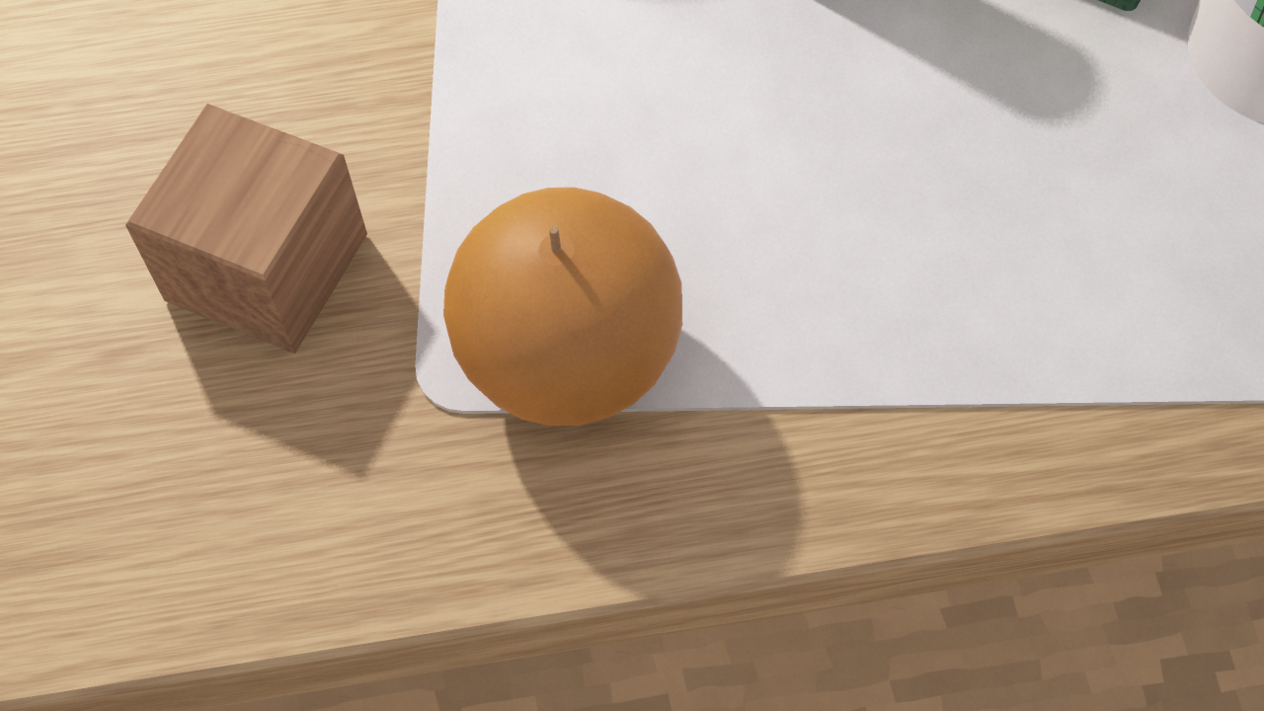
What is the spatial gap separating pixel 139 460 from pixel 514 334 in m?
0.12

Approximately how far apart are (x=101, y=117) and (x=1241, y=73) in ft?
1.16

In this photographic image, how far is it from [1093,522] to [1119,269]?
0.08m

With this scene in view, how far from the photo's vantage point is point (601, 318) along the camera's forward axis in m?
0.49

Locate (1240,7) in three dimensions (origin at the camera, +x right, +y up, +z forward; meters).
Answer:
(0.178, 0.102, 0.545)

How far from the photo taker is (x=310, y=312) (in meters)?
0.55

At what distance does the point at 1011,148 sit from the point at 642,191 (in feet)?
0.38

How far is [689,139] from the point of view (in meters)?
0.58

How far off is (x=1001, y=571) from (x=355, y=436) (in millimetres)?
189

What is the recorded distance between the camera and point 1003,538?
0.52 metres

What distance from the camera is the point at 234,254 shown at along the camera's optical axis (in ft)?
1.68

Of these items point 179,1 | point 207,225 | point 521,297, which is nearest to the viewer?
point 521,297

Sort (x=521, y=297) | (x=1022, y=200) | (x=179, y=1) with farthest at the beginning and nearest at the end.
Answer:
(x=179, y=1) > (x=1022, y=200) > (x=521, y=297)

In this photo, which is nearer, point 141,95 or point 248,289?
point 248,289

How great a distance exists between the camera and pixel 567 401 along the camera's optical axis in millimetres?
496

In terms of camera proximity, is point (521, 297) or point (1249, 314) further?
point (1249, 314)

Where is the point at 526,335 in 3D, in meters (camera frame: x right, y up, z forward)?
(-0.027, 0.005, 0.486)

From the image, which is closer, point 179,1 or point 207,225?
point 207,225

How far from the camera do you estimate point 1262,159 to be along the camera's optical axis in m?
0.57

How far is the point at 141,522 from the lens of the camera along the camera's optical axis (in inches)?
20.67

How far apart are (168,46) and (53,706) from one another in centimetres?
21.8

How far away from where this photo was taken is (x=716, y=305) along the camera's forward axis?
21.65 inches

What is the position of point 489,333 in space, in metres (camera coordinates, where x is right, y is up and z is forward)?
(-0.038, 0.006, 0.490)
